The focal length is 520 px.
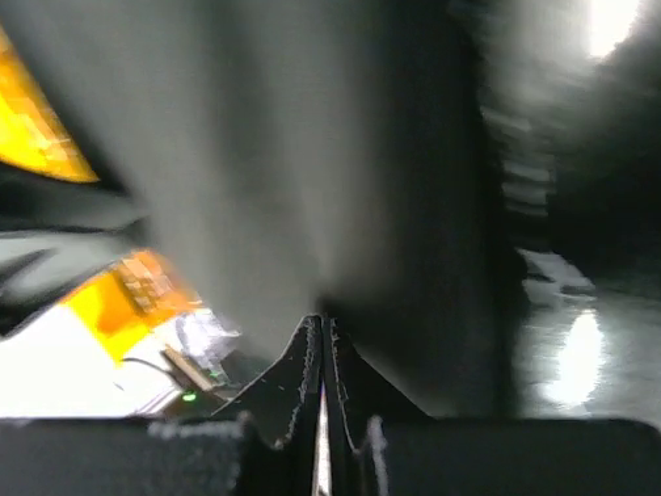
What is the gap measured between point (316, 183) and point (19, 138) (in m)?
0.415

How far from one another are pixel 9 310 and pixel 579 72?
0.265 meters

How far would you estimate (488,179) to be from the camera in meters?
0.092

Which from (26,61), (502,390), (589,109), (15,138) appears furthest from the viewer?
(15,138)

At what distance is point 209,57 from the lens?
5.25 inches

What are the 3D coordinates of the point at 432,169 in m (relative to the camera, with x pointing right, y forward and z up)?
(0.019, 0.099, 0.015)

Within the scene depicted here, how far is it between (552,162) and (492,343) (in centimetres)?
5.0

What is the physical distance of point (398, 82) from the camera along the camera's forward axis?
9.2 cm

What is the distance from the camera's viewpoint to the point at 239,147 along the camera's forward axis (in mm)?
150

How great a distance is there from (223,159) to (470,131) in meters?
0.094

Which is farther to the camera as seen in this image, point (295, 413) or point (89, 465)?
point (295, 413)

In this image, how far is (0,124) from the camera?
16.72 inches

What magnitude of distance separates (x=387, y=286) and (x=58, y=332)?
2.743 feet

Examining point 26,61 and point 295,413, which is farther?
point 26,61

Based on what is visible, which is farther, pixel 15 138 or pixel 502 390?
pixel 15 138

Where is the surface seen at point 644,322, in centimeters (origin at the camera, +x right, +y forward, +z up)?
(5.2, 8.4, -1.2)

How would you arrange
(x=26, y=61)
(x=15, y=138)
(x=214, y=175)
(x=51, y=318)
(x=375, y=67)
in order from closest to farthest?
(x=375, y=67) → (x=214, y=175) → (x=26, y=61) → (x=15, y=138) → (x=51, y=318)

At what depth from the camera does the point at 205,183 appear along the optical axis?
0.599 feet

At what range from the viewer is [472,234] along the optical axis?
101 millimetres

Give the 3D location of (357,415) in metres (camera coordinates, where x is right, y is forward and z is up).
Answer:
(0.004, 0.079, -0.026)

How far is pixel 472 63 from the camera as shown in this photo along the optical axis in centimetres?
8.1

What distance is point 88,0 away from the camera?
167mm

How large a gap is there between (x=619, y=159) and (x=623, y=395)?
5.1 cm
